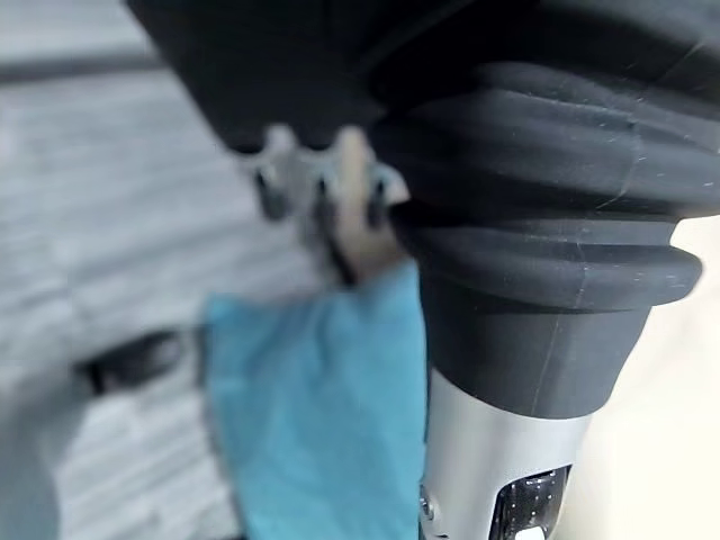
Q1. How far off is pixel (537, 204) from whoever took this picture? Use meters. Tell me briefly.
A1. Estimated at 0.064 metres.

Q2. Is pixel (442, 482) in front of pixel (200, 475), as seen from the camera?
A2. Yes.

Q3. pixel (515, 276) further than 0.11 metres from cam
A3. No.

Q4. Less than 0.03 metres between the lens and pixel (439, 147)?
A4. No.

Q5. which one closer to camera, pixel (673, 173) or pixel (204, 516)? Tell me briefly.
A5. Pixel (673, 173) is closest.

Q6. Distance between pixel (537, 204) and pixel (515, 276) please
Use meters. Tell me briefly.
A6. Looks like 0.014 metres.

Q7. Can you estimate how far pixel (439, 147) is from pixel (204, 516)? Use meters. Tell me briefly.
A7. It's about 0.522 metres.

